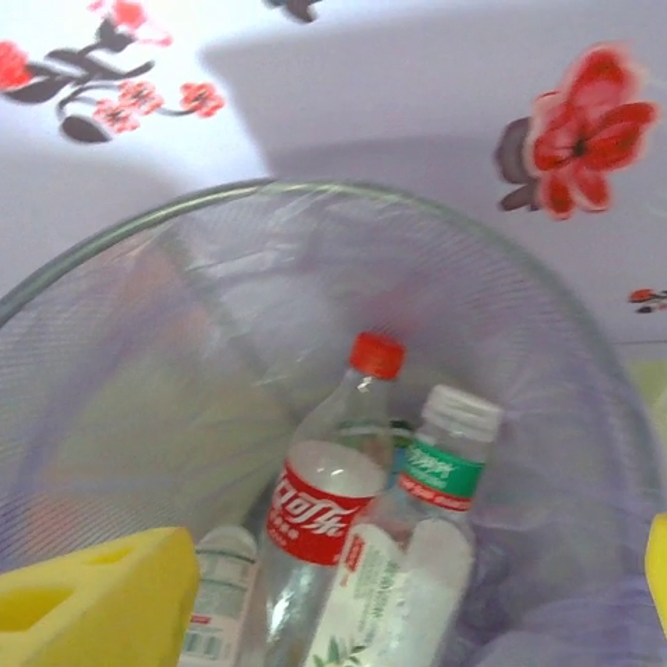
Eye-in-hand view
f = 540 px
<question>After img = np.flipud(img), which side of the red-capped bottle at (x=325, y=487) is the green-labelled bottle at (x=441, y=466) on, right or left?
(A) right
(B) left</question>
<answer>(A) right</answer>
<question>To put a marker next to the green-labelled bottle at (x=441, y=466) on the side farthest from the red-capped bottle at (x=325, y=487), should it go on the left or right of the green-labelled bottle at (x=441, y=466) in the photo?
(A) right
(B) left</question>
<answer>(A) right</answer>
